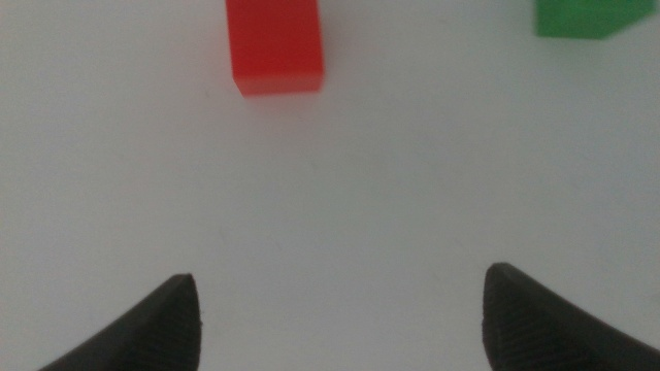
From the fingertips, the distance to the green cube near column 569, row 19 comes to 267 millimeters.
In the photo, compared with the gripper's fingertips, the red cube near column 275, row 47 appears higher.
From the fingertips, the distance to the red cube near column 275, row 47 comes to 181 millimeters.
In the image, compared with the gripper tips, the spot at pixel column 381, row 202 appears higher.
